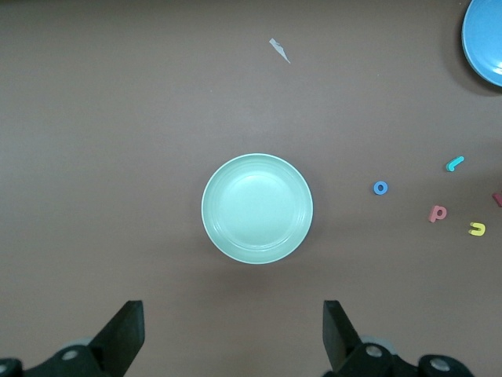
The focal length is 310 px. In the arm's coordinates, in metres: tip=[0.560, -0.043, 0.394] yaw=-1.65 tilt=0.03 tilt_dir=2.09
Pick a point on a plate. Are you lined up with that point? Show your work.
Plate: pixel (256, 198)
Where the gripper would land: (253, 202)
Gap right in the picture ~ 0.005 m
Gap up in the picture ~ 0.007 m
Picture right, in the arm's axes = (cos(yaw), sin(yaw)) = (cos(-1.65), sin(-1.65)) = (-0.079, -0.997)
Picture up, in the arm's axes = (-sin(yaw), cos(yaw)) = (0.997, -0.079)
Move = gap right * picture right + gap up * picture up = 0.005 * (-0.079, -0.997) + 0.007 * (0.997, -0.079) = (0.007, -0.006) m
Goal = tip + move = (0.560, -0.043) + (0.007, -0.006) = (0.567, -0.049) m
Length of the move = sqrt(0.007**2 + (-0.006)**2) = 0.009 m
Lined up (within 0.02 m)? 0.009 < 0.02, so yes
